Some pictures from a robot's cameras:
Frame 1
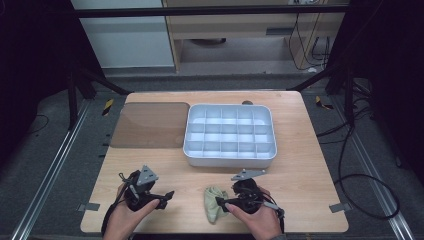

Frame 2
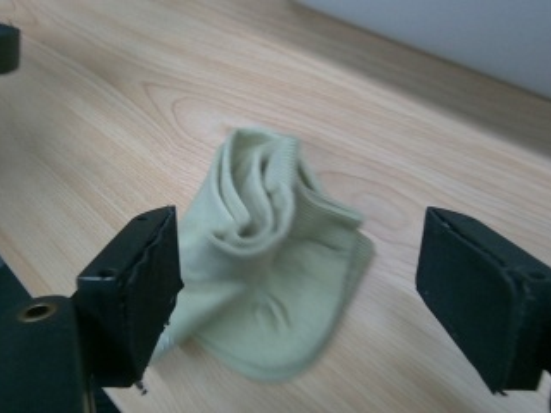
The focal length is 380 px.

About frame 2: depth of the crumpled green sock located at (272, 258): 6.1 inches
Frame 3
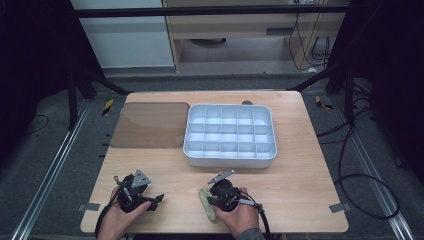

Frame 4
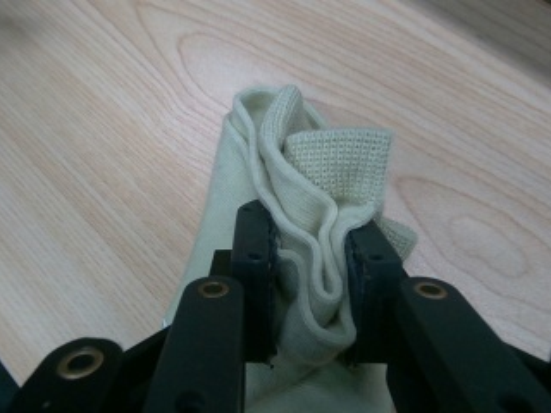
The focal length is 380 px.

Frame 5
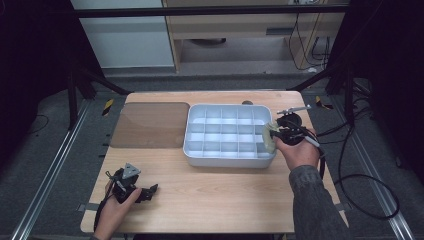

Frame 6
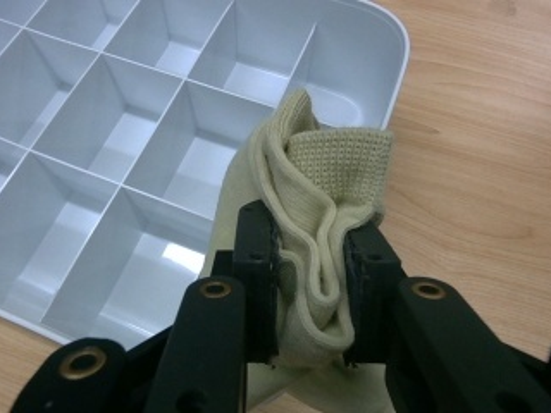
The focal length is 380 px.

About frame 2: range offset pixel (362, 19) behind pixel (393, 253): 1.6 inches
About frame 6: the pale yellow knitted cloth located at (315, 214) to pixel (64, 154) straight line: 8.3 inches
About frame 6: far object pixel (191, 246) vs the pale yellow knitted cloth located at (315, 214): pixel (191, 246)
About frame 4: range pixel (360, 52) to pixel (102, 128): 3.9 inches
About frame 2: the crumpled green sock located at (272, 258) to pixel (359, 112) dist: 3.2 inches
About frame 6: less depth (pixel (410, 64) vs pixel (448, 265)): pixel (448, 265)
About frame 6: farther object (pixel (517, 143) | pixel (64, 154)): pixel (517, 143)
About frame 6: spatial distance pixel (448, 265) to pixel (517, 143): 4.5 inches
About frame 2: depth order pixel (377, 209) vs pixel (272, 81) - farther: pixel (272, 81)
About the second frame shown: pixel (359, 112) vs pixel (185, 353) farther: pixel (359, 112)
